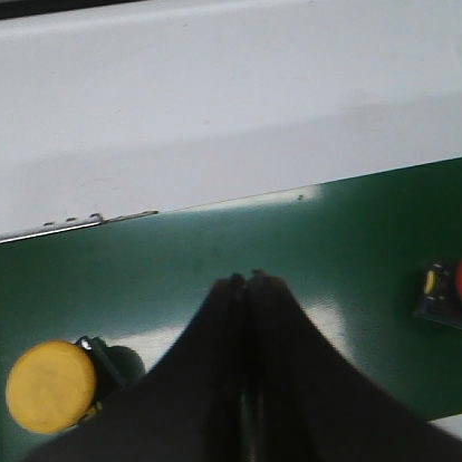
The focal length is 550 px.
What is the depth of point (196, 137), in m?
0.42
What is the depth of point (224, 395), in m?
0.07
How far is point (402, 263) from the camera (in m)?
0.33
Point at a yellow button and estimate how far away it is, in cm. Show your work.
Pixel: (53, 377)
Edges: (7, 387), (95, 387)
Apparent size = 95 - 7 = 88 px
Real size ~ 3.9 cm
Depth = focal length * real size / apparent size = 550 * 3.9 / 88 = 24.4 cm
